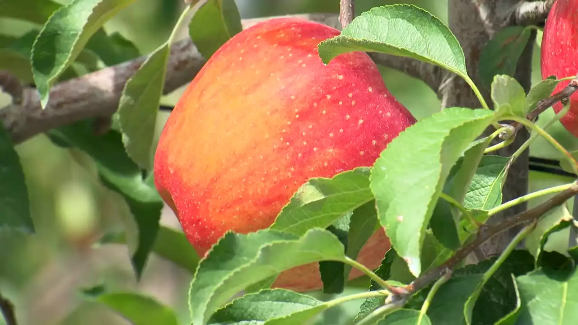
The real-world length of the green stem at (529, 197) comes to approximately 2.5 cm.
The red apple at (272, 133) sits 28.8 cm from the camera.
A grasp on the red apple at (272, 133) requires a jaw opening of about 8.2 cm.
